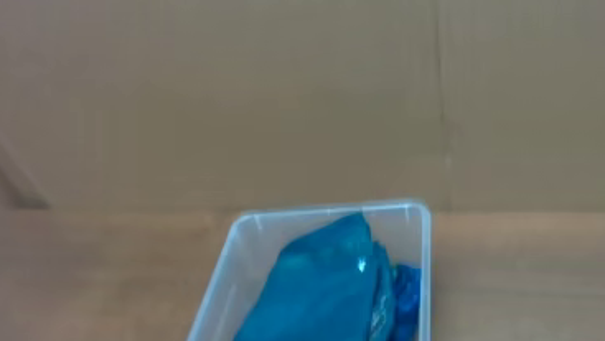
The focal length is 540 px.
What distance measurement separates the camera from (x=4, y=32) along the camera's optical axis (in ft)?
3.074

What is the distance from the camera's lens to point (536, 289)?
704 millimetres

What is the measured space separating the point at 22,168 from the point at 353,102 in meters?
0.717

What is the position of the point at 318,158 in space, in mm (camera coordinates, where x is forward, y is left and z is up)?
(898, -31, 19)

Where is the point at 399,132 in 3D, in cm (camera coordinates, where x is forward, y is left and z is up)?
(82.1, -15.3, 5.9)

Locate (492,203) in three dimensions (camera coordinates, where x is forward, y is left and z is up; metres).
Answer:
(0.845, -0.312, -0.054)

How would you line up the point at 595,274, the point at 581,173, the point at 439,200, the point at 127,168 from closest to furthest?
the point at 595,274
the point at 581,173
the point at 439,200
the point at 127,168

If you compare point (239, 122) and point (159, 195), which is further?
point (159, 195)

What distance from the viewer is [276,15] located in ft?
2.523

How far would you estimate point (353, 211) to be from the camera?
0.739 meters

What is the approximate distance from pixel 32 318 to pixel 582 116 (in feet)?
3.048

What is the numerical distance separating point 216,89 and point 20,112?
1.329ft

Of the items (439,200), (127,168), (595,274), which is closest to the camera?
(595,274)

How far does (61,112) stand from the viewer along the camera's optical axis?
101.2 centimetres

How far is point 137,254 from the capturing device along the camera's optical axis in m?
1.010

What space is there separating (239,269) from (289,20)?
0.353m

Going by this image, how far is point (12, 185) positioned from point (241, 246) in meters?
0.672

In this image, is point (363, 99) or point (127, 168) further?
point (127, 168)

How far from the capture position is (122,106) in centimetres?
96.0

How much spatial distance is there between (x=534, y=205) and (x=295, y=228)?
15.16 inches

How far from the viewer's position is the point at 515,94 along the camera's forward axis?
72.4cm

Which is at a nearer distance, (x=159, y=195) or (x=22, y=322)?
(x=22, y=322)

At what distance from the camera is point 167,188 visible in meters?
1.054
